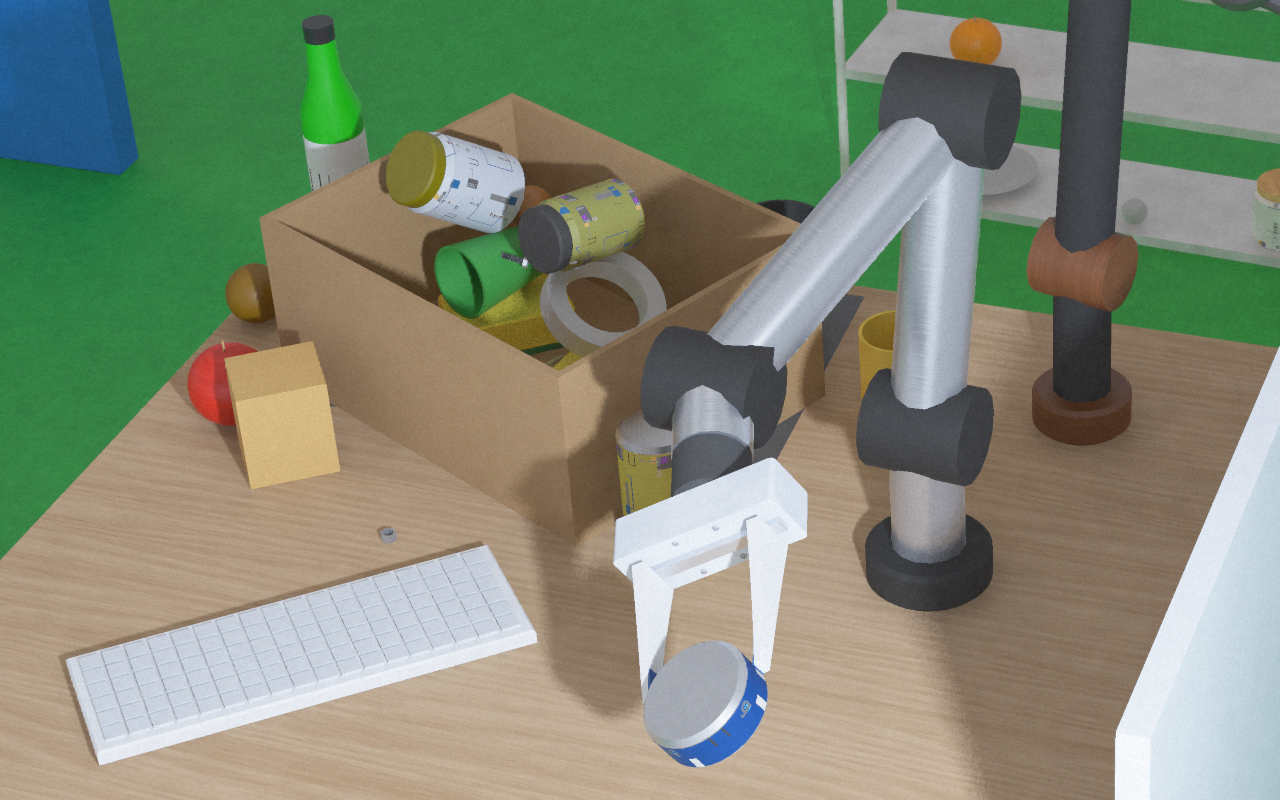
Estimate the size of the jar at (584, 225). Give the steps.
True size ≈ 11.2 cm
Edges: (521, 246), (641, 207)
Apparent size = √((641 − 521)² + (246 − 207)²) = 126 px
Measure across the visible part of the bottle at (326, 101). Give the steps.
True size ≈ 5.3 cm
Edges: (301, 105), (356, 97)
Apparent size = √((356 − 301)² + (105 − 97)²) = 56 px
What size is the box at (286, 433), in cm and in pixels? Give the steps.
True size ≈ 11.7 cm
Edges: (270, 349), (295, 480)
Apparent size = √((295 − 270)² + (480 − 349)²) = 133 px
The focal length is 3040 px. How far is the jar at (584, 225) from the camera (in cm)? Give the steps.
Distance from the camera = focal length × true size / apparent size = 3040 × 11.2 / 126 = 270.2 cm
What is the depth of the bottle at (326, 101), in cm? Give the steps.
Distance from the camera = focal length × true size / apparent size = 3040 × 5.3 / 56 = 287.7 cm
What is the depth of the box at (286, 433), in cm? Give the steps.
Distance from the camera = focal length × true size / apparent size = 3040 × 11.7 / 133 = 267.4 cm
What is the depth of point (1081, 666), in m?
2.365
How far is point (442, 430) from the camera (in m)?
2.627
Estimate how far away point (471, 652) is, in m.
2.421
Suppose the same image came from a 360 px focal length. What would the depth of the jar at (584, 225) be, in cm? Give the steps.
Distance from the camera = focal length × true size / apparent size = 360 × 11.2 / 126 = 32.0 cm
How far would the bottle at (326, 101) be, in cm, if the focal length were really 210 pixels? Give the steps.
Distance from the camera = focal length × true size / apparent size = 210 × 5.3 / 56 = 19.9 cm
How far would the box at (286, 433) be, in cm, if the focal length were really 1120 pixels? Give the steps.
Distance from the camera = focal length × true size / apparent size = 1120 × 11.7 / 133 = 98.5 cm
